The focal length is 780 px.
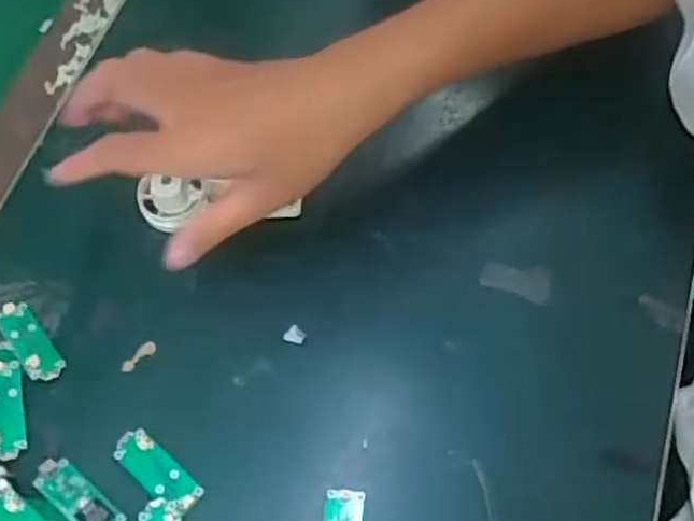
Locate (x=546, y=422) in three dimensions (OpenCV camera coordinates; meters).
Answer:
(0.102, 0.083, 0.401)

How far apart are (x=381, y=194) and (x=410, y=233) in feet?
0.113

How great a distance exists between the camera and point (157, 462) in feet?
1.299

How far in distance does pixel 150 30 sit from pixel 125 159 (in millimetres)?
189

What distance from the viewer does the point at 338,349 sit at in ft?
1.381

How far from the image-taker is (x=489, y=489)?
386mm

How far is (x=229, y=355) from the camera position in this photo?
42.3 cm

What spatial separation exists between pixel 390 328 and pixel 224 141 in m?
0.135

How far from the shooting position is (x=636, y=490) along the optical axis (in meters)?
0.378

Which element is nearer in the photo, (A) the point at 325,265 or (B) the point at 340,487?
(B) the point at 340,487

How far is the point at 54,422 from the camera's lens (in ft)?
1.335

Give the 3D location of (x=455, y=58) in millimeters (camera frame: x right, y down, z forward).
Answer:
(55, -102, 393)

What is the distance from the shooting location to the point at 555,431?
398 millimetres

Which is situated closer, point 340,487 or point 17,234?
point 340,487

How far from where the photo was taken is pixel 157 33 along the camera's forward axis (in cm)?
53.5

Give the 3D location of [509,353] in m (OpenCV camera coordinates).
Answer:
(0.087, 0.050, 0.418)

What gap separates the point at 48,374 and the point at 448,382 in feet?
0.701

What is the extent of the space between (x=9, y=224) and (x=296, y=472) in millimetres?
225

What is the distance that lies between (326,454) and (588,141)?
24.0cm

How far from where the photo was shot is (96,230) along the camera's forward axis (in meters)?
0.454
